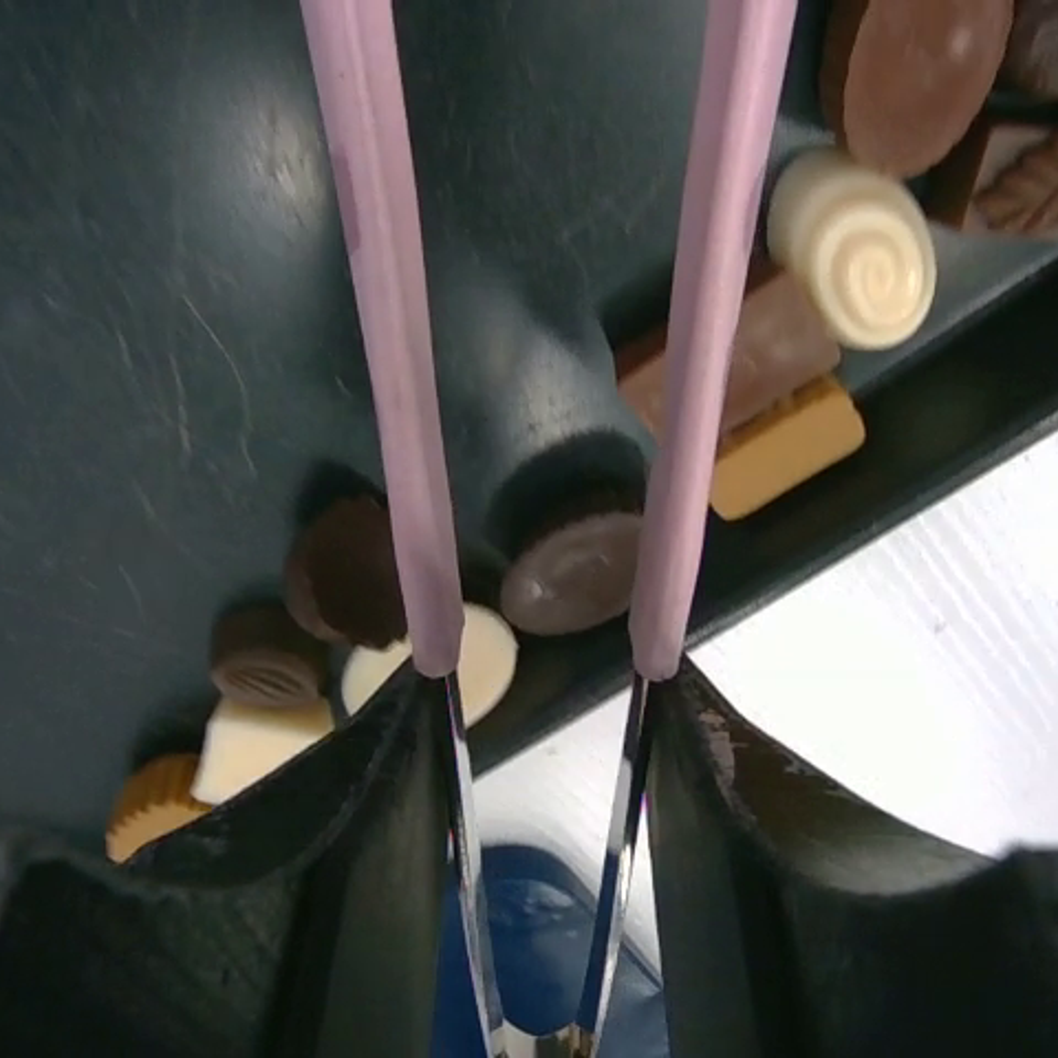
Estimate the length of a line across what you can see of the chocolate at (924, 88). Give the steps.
True size ≈ 2.5 cm
Opposite edges: (821, 88), (988, 88)
Size in pixels = 988 - 821 = 167 px
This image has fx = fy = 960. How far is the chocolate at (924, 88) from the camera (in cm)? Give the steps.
Depth = focal length · true size / size in pixels = 960 · 2.5 / 167 = 14.4 cm
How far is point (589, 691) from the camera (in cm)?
20.0
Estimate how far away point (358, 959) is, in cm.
7.1
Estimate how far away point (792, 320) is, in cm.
16.5
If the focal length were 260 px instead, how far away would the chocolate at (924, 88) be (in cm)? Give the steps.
Depth = focal length · true size / size in pixels = 260 · 2.5 / 167 = 3.9 cm
